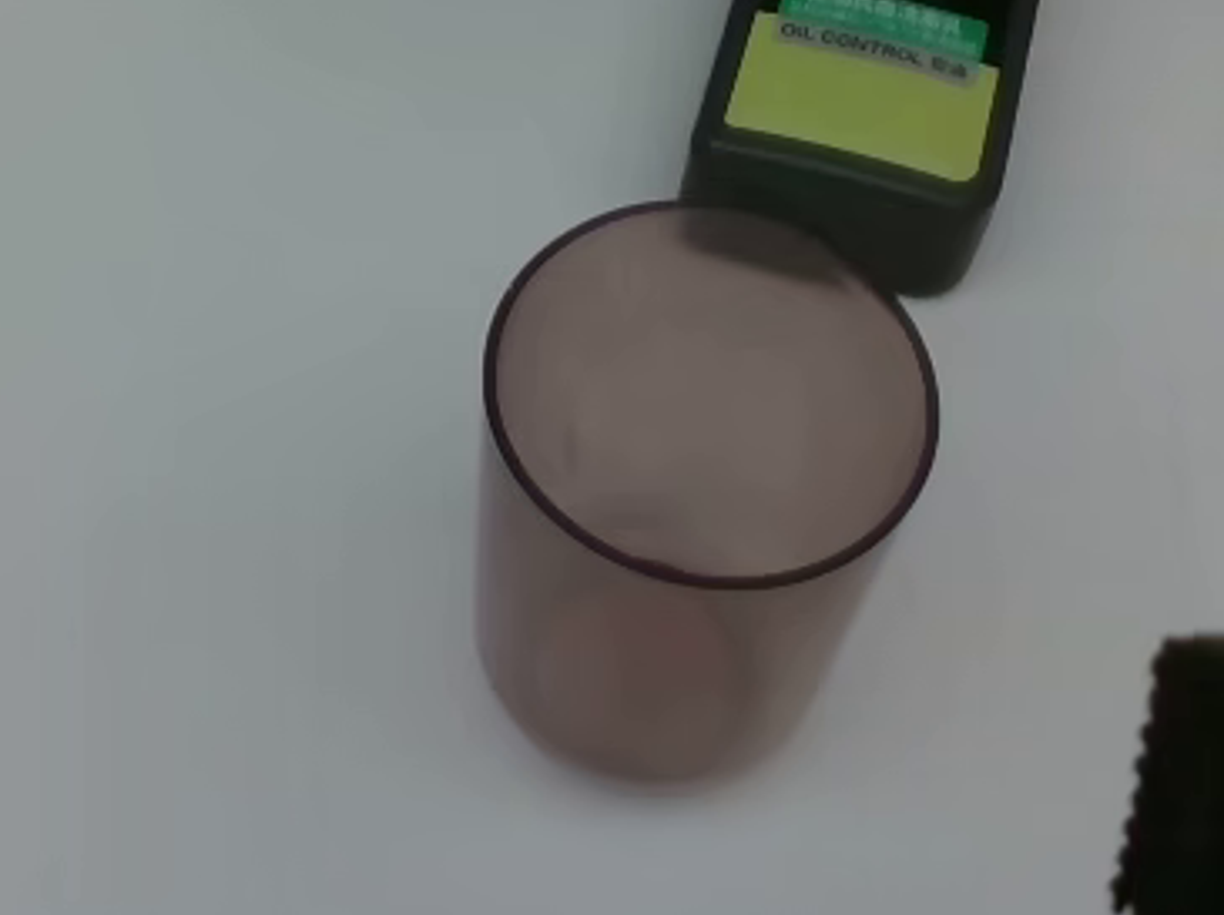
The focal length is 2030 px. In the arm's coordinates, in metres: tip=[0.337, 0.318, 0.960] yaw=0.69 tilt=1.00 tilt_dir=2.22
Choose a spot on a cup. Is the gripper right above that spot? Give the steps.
Cup: at (712, 400)
Spot straight below the gripper: below the picture
Gap right in the picture ≈ 0.065 m
Gap up in the picture ≈ 0.132 m
Picture right, in the arm's axes = (cos(yaw), sin(yaw)) = (cos(0.69), sin(0.69)) = (0.771, 0.637)
Picture up, in the arm's axes = (-sin(yaw), cos(yaw)) = (-0.637, 0.771)
Move = gap right × picture right + gap up × picture up = 0.065 × (0.771, 0.637) + 0.132 × (-0.637, 0.771) = (-0.034, 0.143) m
Target = tip + move = (0.337, 0.318) + (-0.034, 0.143) = (0.303, 0.461) m
Distance to move = √((-0.034)² + 0.143²) = 0.147 m
Lined up (within 0.02 m)? 0.147 ≥ 0.02, so no
